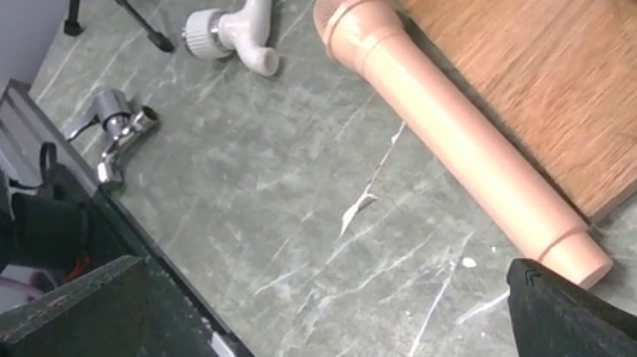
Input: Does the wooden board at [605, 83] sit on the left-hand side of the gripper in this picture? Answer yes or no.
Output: No
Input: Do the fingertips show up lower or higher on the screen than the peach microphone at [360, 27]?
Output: Lower
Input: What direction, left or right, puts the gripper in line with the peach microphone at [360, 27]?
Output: Right
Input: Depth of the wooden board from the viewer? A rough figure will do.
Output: 29 centimeters
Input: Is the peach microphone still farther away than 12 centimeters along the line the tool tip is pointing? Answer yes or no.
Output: Yes
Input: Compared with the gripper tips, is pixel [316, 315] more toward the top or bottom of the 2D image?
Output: Bottom
